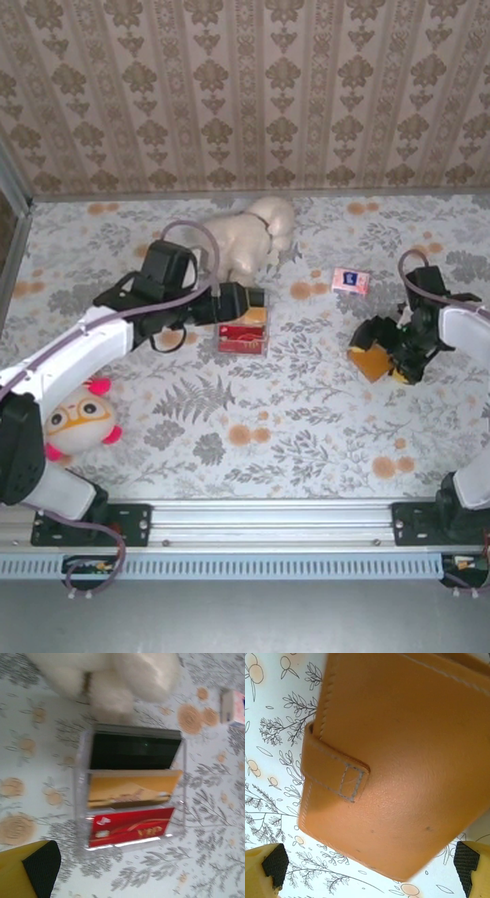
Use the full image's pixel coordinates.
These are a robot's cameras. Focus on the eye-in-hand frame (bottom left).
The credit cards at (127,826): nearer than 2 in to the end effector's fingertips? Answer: no
